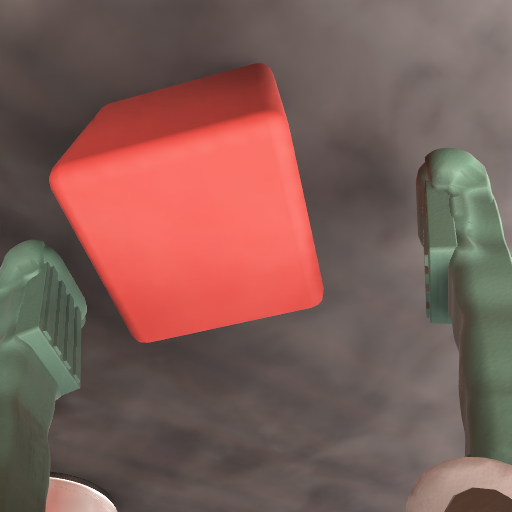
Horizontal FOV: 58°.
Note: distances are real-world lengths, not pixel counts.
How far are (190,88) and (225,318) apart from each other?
0.059m

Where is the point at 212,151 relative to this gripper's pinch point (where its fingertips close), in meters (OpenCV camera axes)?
(-0.003, -0.015, -0.047)

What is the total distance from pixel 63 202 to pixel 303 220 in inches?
1.95

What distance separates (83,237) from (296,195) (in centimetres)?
4.6

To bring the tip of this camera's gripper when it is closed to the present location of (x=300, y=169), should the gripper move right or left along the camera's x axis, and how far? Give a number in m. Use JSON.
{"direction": "right", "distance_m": 0.019}

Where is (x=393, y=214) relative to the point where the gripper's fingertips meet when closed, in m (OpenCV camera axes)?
(0.051, -0.008, 0.020)

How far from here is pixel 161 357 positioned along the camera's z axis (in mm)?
188

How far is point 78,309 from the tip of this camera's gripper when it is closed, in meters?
0.052

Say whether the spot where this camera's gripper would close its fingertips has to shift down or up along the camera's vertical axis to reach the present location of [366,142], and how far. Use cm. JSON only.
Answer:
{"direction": "up", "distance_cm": 2.9}

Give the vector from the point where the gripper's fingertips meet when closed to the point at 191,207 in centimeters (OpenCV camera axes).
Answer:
(-0.8, -0.5, -4.1)

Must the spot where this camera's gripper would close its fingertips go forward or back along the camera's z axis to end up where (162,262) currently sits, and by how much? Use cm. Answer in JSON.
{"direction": "back", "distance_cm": 3.3}

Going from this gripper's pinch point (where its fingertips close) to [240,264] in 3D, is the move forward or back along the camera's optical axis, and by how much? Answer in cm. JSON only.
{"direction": "back", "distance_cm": 3.2}

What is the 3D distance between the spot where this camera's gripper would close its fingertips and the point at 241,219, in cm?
3.9

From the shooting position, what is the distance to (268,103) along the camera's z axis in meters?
0.092

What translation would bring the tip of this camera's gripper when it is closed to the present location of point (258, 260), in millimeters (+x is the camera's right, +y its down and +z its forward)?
(6, 6, -33)

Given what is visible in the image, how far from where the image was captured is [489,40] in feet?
0.414

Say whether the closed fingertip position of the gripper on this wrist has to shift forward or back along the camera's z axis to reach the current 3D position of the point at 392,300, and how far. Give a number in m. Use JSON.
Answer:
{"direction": "forward", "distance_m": 0.041}

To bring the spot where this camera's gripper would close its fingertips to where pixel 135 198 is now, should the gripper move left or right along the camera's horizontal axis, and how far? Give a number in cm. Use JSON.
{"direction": "left", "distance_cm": 1.9}

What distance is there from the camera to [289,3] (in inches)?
4.70

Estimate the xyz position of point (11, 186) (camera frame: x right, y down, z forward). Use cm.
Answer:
(-7.6, -2.2, 14.4)
